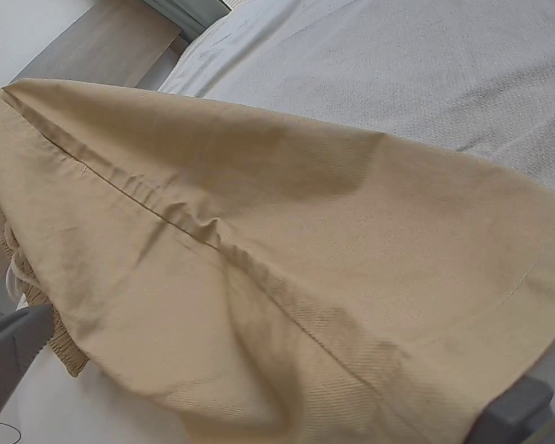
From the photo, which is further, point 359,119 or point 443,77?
point 359,119

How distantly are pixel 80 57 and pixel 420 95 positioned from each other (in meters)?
1.189

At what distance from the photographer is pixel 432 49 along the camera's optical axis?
0.717 feet

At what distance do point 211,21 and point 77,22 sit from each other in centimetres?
60.7

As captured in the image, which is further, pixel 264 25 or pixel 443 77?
pixel 264 25

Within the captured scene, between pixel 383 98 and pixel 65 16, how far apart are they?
1.380 metres

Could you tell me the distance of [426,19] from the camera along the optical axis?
9.38 inches

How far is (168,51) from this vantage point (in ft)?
3.955

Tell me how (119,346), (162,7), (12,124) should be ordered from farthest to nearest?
1. (162,7)
2. (12,124)
3. (119,346)

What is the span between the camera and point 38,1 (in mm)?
717

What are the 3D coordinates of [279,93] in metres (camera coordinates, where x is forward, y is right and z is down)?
(0.359, 0.008, -0.164)

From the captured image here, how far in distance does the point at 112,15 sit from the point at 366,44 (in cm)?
122.9

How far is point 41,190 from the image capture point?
14.9cm

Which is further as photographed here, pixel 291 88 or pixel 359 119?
pixel 291 88

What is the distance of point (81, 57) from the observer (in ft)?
2.731

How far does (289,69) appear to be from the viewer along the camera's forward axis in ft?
1.234

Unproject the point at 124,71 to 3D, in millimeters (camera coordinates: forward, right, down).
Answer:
(962, -605, -608)

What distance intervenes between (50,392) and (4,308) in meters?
0.694

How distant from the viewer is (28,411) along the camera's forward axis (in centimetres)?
31.5

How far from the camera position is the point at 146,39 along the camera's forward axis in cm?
103.0

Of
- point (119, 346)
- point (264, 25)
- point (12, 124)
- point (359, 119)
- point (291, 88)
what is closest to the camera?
point (119, 346)

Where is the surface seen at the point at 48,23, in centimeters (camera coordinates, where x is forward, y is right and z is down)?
(76.7, -92.1, -81.8)

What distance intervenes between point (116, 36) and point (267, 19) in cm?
80.0
